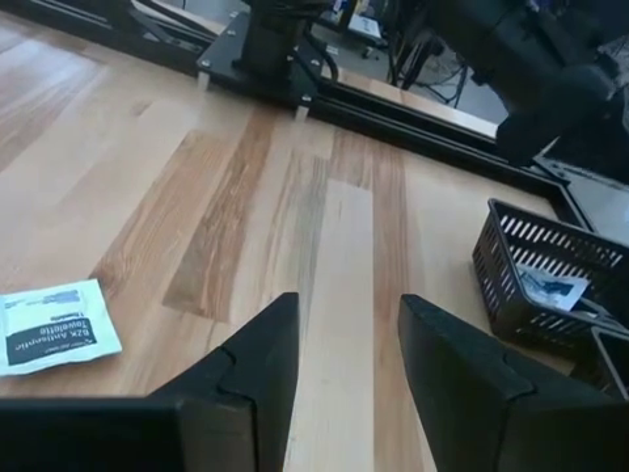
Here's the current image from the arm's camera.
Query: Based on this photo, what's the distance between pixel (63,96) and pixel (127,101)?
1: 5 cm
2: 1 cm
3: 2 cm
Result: 1: 5 cm
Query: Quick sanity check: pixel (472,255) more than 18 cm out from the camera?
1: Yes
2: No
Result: 1: Yes
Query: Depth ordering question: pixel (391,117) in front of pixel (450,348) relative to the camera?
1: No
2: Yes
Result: 1: No
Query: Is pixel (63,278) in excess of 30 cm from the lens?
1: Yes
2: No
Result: 2: No
